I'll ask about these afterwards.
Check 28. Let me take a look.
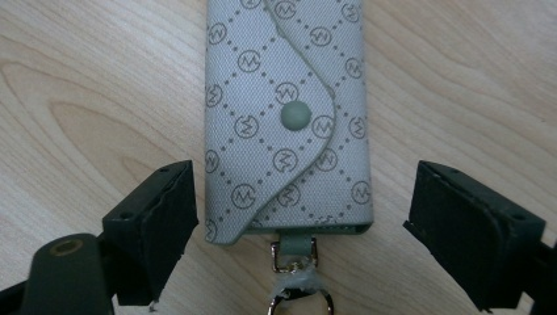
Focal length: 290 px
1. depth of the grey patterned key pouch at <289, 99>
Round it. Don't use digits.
Four inches.
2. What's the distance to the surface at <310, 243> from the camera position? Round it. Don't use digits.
Four inches.
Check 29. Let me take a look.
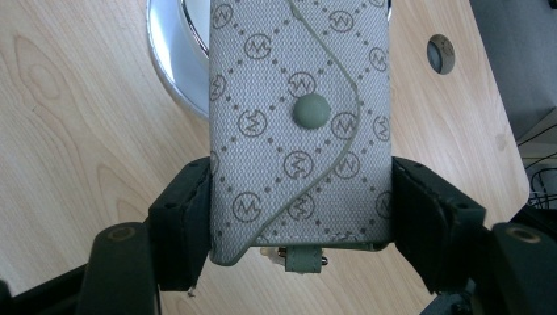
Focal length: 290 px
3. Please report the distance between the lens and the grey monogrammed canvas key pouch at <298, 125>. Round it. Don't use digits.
Three inches.
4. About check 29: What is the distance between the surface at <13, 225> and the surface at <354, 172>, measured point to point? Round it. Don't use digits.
Nine inches.
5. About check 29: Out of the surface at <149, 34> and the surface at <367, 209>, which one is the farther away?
The surface at <149, 34>.
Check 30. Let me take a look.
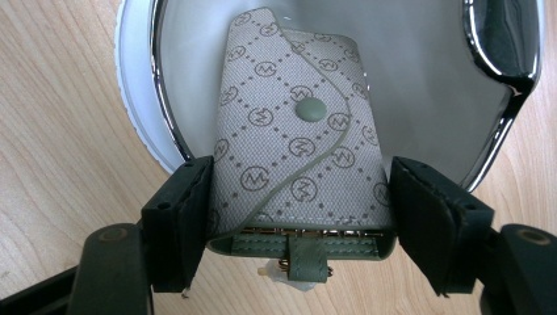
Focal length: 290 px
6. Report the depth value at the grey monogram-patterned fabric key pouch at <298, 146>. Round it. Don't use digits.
Three inches.
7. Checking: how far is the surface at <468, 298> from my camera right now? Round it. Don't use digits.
Eleven inches.
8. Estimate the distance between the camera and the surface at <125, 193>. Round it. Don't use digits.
Six inches.
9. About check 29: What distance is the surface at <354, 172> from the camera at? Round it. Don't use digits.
Three inches.
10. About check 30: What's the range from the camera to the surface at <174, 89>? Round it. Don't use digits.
Four inches.
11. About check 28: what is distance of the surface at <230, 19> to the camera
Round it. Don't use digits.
Four inches.
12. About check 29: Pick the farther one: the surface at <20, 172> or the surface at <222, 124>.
The surface at <20, 172>.
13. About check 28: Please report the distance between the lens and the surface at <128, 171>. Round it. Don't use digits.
Five inches.
